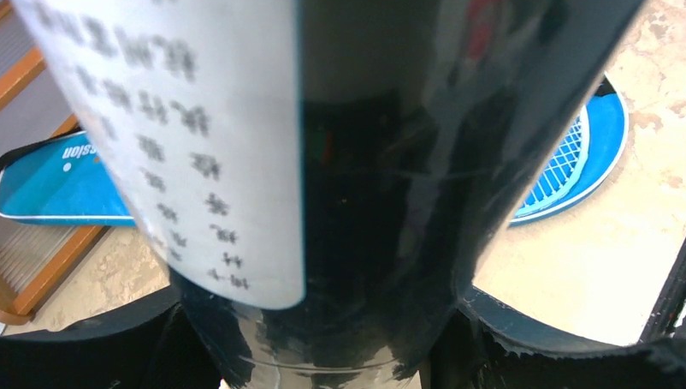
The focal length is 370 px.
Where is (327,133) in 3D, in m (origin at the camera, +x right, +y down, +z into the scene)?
(-0.002, -0.007, 0.043)

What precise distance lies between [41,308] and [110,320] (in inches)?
18.18

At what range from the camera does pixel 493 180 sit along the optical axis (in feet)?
0.176

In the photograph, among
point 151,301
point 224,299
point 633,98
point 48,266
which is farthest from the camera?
point 48,266

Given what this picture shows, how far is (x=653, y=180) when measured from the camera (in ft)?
1.058

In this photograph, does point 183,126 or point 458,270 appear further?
point 458,270

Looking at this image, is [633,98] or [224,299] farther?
[633,98]

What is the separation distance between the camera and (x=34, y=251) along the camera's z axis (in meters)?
0.458

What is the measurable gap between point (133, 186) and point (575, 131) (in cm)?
37.7

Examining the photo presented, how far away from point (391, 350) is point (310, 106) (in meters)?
0.058

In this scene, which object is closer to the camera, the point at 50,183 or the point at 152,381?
the point at 152,381

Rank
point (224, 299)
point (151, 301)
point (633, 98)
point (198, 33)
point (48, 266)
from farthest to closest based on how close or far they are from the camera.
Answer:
point (48, 266) → point (633, 98) → point (151, 301) → point (224, 299) → point (198, 33)

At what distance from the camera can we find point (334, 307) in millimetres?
63

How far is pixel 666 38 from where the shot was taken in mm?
379

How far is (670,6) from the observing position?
39.4cm

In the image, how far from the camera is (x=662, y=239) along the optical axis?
301mm

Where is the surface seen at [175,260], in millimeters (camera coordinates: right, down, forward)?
(-29, 11, 65)

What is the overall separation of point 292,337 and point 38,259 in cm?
52.9

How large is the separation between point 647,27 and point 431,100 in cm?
50.4

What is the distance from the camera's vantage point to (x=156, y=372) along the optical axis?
0.081 meters

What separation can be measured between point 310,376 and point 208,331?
0.025 metres

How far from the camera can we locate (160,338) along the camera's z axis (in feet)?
0.269

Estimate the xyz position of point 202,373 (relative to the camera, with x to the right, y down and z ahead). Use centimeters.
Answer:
(-4.1, 5.1, 10.6)
